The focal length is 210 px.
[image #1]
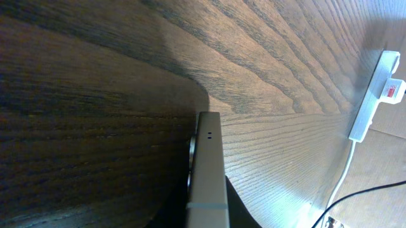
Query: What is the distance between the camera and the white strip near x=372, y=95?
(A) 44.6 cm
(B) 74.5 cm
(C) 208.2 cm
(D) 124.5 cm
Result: A
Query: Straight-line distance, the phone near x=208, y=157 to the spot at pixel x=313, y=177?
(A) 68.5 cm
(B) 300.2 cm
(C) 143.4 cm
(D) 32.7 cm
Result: D
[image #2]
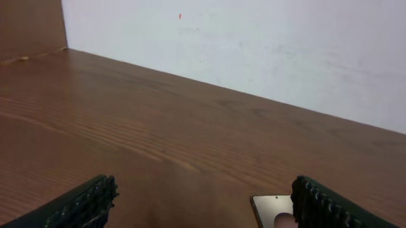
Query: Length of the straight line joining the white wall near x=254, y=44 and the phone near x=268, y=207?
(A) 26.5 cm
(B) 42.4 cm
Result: B
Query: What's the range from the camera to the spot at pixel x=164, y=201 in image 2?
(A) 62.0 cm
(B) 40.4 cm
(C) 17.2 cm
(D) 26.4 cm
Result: D
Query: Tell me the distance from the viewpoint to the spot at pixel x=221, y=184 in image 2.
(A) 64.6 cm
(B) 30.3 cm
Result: B
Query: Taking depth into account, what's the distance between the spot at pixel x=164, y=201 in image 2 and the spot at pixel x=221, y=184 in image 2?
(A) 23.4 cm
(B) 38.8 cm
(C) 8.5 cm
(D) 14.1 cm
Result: C
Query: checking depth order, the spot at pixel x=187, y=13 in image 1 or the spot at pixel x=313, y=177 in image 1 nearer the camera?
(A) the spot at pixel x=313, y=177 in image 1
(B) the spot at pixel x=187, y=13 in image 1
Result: B
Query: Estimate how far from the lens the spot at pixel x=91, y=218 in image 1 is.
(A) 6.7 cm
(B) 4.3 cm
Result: A
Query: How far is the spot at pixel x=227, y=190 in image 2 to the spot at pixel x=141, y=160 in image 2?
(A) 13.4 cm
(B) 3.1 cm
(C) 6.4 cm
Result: A
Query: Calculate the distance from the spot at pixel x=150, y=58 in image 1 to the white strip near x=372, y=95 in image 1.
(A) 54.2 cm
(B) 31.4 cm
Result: A
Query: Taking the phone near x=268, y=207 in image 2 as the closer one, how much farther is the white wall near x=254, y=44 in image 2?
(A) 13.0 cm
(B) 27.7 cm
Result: B
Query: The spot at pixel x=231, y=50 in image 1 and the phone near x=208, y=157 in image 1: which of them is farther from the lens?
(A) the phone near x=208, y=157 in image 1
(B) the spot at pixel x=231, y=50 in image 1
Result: B
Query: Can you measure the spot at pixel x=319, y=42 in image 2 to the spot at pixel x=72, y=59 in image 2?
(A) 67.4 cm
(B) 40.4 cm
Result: A
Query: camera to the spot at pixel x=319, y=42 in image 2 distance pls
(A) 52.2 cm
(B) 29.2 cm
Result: A
